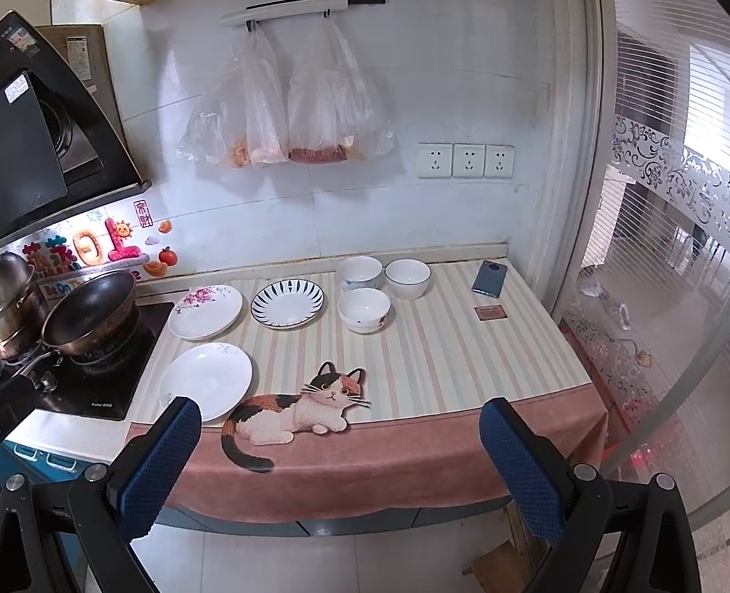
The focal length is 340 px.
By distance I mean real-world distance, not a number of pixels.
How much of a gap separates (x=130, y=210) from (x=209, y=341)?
43.9 cm

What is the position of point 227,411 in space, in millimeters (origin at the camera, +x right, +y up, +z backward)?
(-248, -209, -550)

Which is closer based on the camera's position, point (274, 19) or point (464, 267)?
point (274, 19)

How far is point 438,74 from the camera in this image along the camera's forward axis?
63.1 centimetres

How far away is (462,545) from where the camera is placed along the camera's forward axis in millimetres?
941

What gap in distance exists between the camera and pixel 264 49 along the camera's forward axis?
0.533m

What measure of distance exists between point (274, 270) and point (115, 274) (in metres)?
0.462

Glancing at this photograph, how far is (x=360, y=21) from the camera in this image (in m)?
0.539

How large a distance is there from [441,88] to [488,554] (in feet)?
4.594

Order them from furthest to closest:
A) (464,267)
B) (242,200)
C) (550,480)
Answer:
(464,267)
(242,200)
(550,480)

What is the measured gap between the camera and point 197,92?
23.11 inches

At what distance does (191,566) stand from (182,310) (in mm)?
1008

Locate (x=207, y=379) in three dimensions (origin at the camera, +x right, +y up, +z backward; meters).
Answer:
(-0.331, -0.175, -0.641)

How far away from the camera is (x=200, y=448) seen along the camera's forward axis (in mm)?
511

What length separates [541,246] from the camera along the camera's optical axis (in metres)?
0.812

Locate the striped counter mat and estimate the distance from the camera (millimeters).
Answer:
(451, 353), 682 millimeters

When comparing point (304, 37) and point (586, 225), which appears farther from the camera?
point (586, 225)

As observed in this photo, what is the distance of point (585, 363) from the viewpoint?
73.9cm
